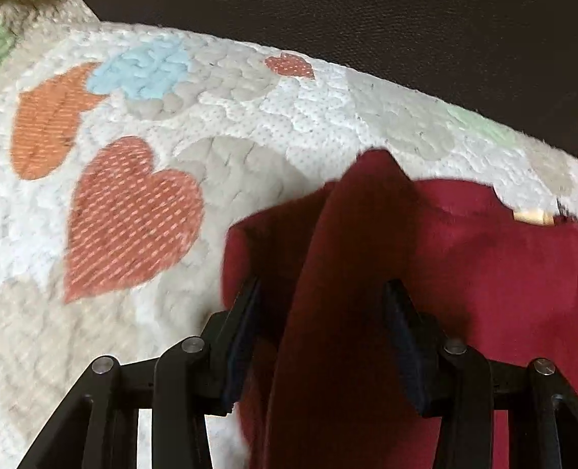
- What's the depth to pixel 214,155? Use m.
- 0.178 m
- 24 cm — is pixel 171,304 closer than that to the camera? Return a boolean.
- True
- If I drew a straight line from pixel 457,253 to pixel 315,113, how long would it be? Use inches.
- 5.1 in
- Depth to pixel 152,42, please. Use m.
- 0.221 m
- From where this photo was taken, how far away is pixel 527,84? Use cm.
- 20.9 cm
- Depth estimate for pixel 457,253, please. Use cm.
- 14.6 cm
